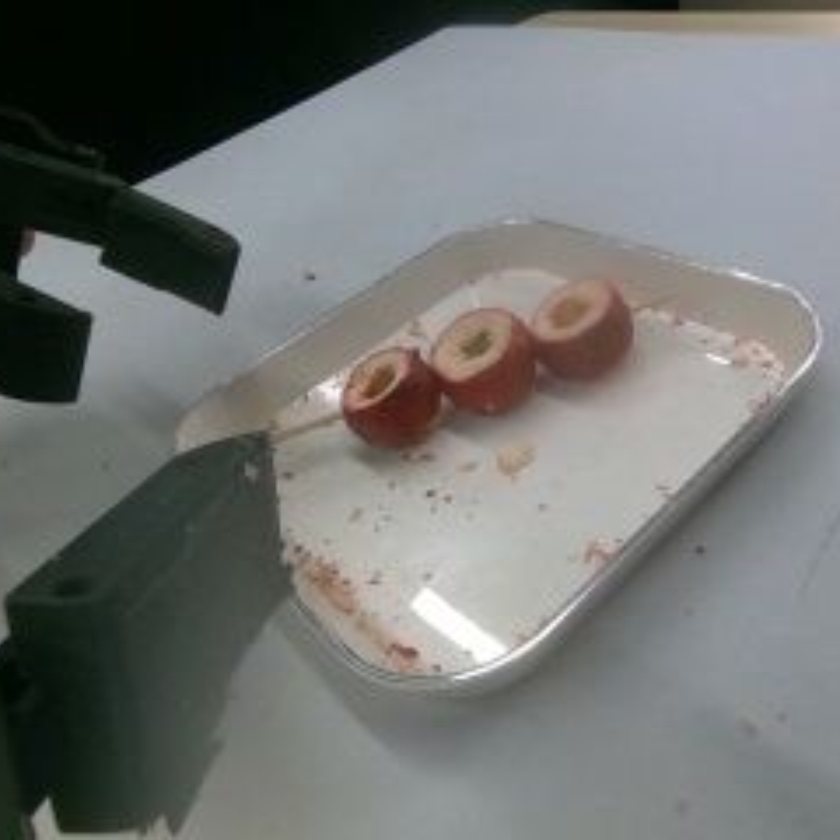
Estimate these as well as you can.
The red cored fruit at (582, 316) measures 1 inch across.
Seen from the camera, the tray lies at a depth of 7 inches.
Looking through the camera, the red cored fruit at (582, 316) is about 9 inches away.
